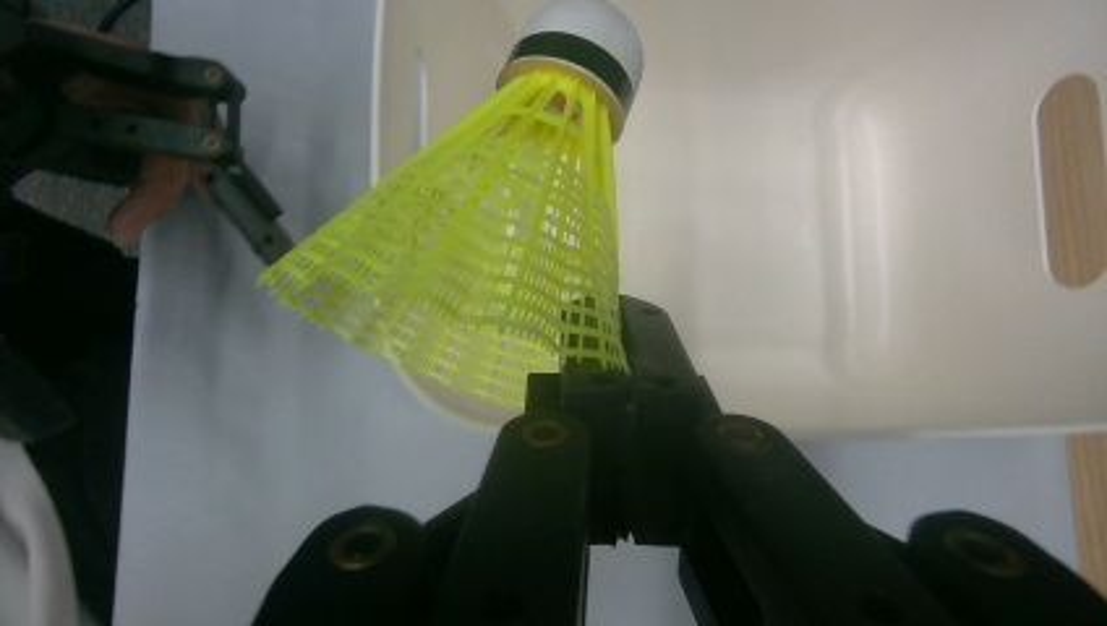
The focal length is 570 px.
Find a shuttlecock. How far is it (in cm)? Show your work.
Location: (455, 275)
Edge pixels: (434, 141), (620, 338)
Size in the image = √((620 − 434)² + (338 − 141)²) = 271 px
Real size ≈ 4.5 cm
Depth = focal length × real size ÷ size in the image = 570 × 4.5 ÷ 271 = 9.5 cm
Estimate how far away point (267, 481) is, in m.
0.28
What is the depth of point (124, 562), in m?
0.28
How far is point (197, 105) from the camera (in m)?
0.20
